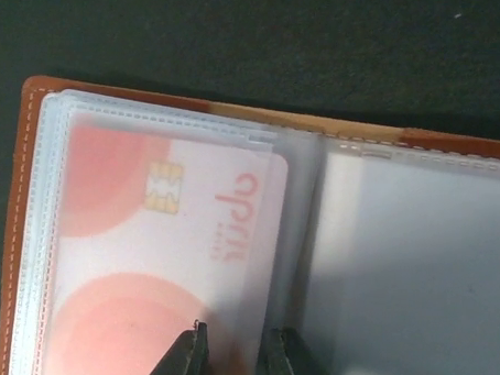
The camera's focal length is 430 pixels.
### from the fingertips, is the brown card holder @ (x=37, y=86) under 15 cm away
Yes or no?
Yes

